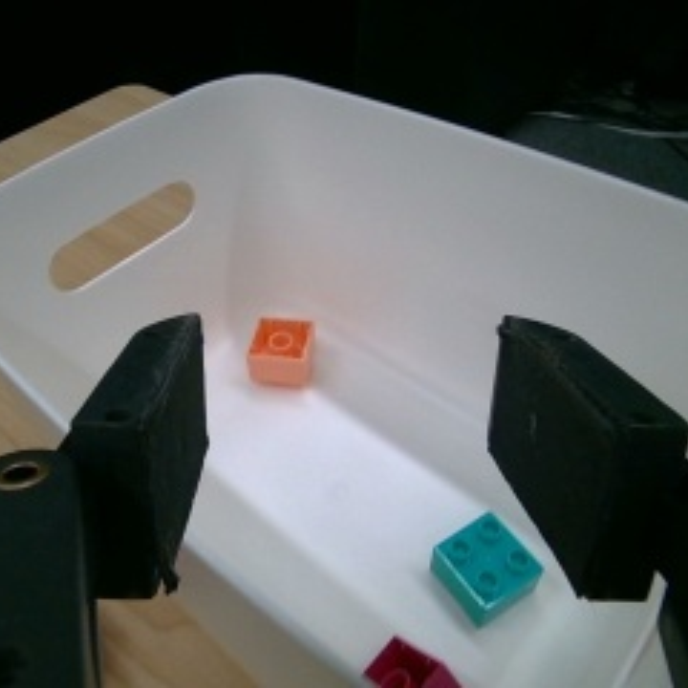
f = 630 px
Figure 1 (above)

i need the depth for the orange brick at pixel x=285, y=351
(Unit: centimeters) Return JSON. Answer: {"estimate_cm": 33.3}
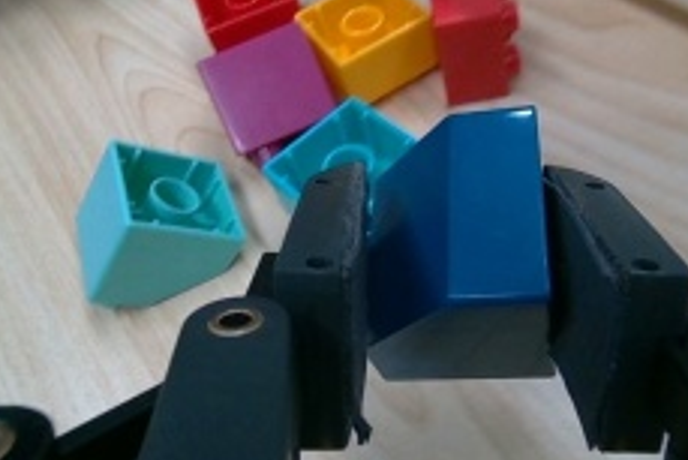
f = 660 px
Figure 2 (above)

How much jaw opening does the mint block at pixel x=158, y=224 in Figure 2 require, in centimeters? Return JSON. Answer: {"estimate_cm": 4.4}
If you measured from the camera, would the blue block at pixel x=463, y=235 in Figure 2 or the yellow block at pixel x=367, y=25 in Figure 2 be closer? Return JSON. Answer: {"estimate": "blue block"}
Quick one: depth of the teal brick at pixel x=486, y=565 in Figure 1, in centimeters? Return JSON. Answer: {"estimate_cm": 24.8}
